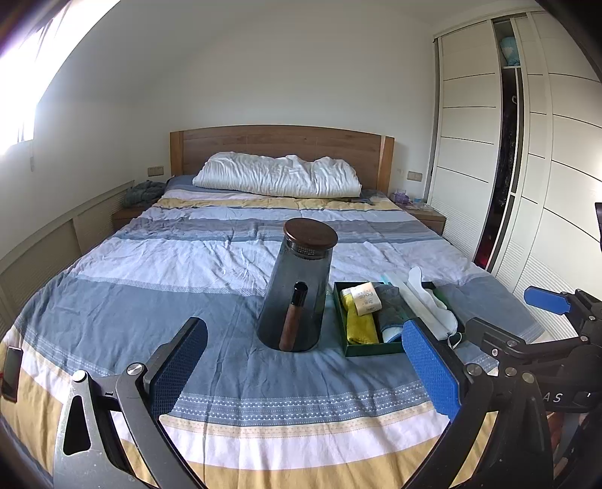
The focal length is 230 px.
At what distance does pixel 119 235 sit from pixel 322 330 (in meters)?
0.97

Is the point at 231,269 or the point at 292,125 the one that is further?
the point at 292,125

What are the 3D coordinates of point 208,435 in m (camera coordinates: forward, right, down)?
(0.245, -0.138, 0.269)

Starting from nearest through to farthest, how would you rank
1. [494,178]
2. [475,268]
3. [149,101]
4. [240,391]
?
[240,391], [475,268], [494,178], [149,101]

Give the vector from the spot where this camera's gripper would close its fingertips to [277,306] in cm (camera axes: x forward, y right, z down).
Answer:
(25.2, -4.0, 5.2)

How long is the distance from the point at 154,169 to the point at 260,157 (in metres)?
1.02

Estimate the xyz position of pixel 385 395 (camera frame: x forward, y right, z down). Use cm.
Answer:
(32.7, 14.3, 24.2)

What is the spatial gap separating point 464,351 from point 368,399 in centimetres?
26.8

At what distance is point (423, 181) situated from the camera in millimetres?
1963

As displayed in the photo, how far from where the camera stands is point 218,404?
0.974 feet

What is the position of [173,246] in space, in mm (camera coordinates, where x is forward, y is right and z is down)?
(777, -481, -31)

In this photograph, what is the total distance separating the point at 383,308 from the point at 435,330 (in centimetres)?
13.0

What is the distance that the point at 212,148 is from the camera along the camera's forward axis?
1.59 meters

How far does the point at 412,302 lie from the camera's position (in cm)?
49.7

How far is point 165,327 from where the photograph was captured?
0.42m

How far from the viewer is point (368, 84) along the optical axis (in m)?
1.52

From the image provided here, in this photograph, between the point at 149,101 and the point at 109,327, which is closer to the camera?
the point at 109,327

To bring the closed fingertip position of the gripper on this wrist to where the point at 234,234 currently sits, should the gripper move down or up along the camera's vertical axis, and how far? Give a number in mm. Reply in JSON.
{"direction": "up", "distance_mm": 115}

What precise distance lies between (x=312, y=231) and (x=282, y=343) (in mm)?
183

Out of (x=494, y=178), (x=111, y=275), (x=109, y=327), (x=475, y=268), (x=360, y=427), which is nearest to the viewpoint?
(x=360, y=427)

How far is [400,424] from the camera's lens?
10.80 inches

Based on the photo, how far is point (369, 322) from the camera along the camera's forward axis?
17.97 inches

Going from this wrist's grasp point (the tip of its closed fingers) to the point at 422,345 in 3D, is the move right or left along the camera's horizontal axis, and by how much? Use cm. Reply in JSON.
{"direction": "right", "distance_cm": 5.4}

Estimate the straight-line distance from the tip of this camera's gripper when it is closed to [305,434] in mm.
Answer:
266

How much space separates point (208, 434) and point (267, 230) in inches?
31.18

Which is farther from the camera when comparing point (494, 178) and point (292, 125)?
point (292, 125)

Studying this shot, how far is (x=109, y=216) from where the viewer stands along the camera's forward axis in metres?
1.34
